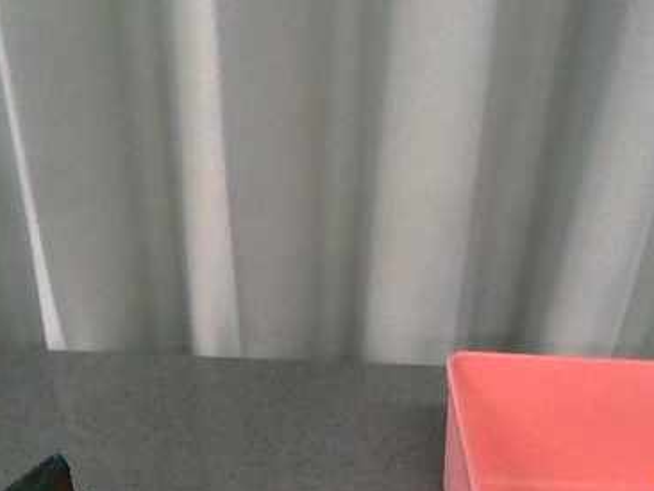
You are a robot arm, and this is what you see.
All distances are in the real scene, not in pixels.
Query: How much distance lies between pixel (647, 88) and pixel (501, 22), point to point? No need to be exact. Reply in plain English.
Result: About 126 millimetres.
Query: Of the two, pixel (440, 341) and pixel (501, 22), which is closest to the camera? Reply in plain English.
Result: That would be pixel (501, 22).
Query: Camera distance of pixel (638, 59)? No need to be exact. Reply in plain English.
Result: The camera is 564 millimetres from pixel (638, 59).
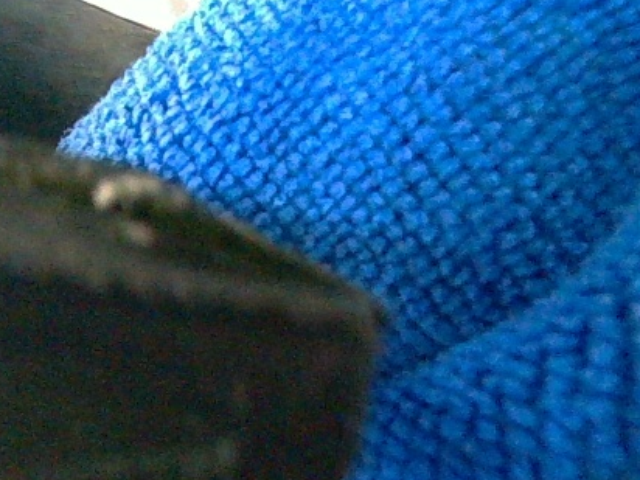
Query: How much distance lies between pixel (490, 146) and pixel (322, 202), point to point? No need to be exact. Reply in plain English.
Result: About 19 millimetres.
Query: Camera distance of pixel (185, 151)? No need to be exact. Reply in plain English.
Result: The camera is 69 millimetres from pixel (185, 151).
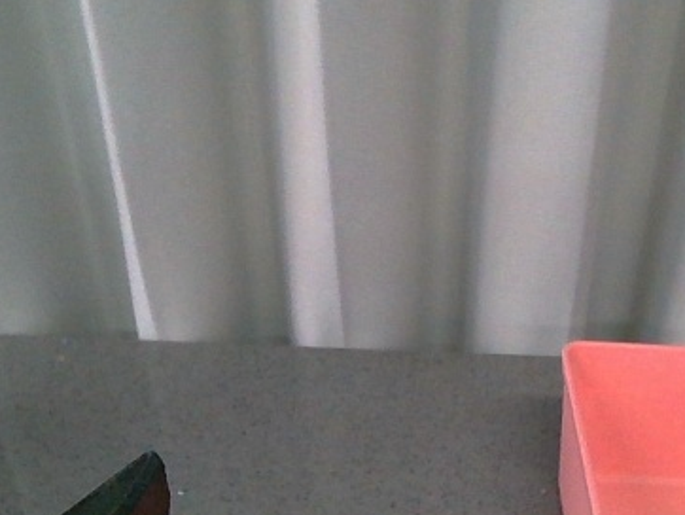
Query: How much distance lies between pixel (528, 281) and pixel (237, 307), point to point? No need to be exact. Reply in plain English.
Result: About 271 millimetres.
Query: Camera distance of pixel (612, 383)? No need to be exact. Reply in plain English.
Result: The camera is 488 millimetres from pixel (612, 383).
